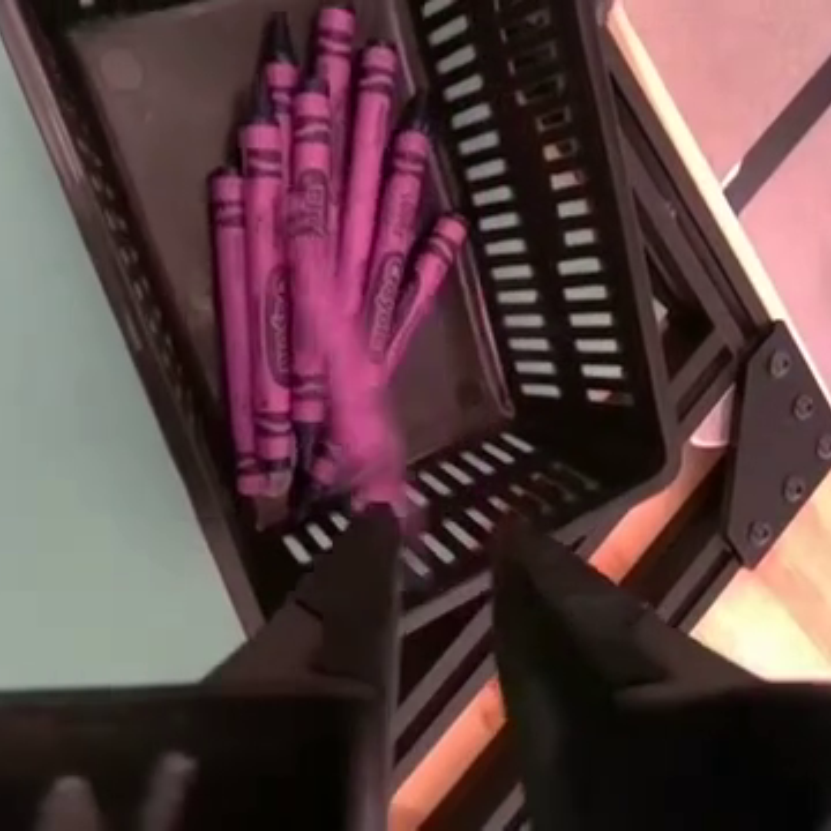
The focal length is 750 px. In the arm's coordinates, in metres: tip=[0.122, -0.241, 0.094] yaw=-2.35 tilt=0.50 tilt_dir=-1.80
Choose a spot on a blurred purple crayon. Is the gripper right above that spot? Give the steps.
Blurred purple crayon: at (368, 439)
Spot straight below the gripper: (275, 459)
Offset right in the picture ≈ 0.025 m
Offset up in the picture ≈ 0.004 m
Picture right, in the arm's axes = (cos(yaw), sin(yaw)) = (cos(-2.35), sin(-2.35)) = (-0.703, -0.711)
Picture up, in the arm's axes = (-sin(yaw), cos(yaw)) = (0.711, -0.703)
Move = offset right × picture right + offset up × picture up = 0.025 × (-0.703, -0.711) + 0.004 × (0.711, -0.703) = (-0.015, -0.021) m
Goal = tip + move = (0.122, -0.241) + (-0.015, -0.021) = (0.107, -0.262) m
Distance to move = √((-0.015)² + (-0.021)²) = 0.026 m
Lined up (within 0.02 m)? 0.026 ≥ 0.02, so no
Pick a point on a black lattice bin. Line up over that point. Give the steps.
Black lattice bin: at (557, 275)
Spot straight below the gripper: (275, 459)
Offset right in the picture ≈ 0.067 m
Offset up in the picture ≈ 0.047 m
Picture right, in the arm's axes = (cos(yaw), sin(yaw)) = (cos(-2.35), sin(-2.35)) = (-0.703, -0.711)
Picture up, in the arm's axes = (-sin(yaw), cos(yaw)) = (0.711, -0.703)
Move = offset right × picture right + offset up × picture up = 0.067 × (-0.703, -0.711) + 0.047 × (0.711, -0.703) = (-0.014, -0.081) m
Goal = tip + move = (0.122, -0.241) + (-0.014, -0.081) = (0.108, -0.322) m
Distance to move = √((-0.014)² + (-0.081)²) = 0.082 m
Lined up already (within 0.02 m)? 0.082 ≥ 0.02, so no
